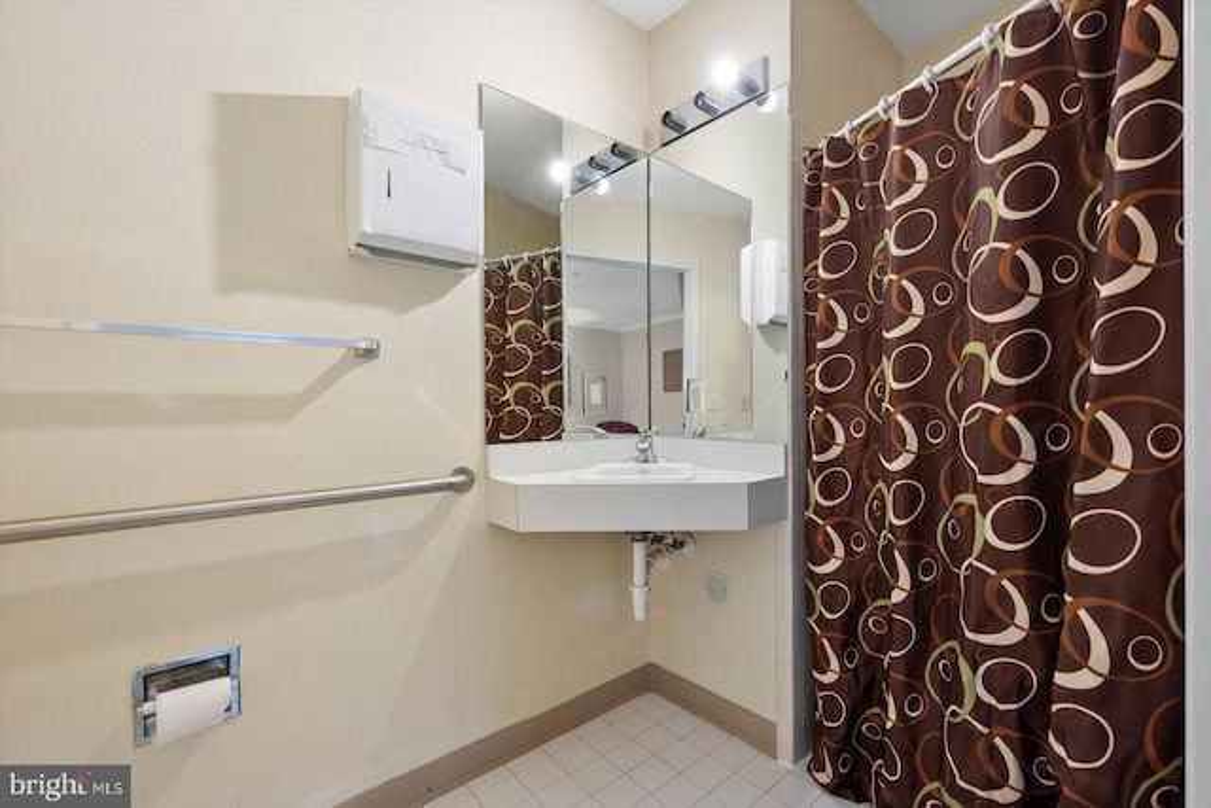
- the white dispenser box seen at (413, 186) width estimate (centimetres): 25.7
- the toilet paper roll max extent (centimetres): 13.4
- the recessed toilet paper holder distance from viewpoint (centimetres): 95.1
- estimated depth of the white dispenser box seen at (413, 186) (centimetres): 108.2
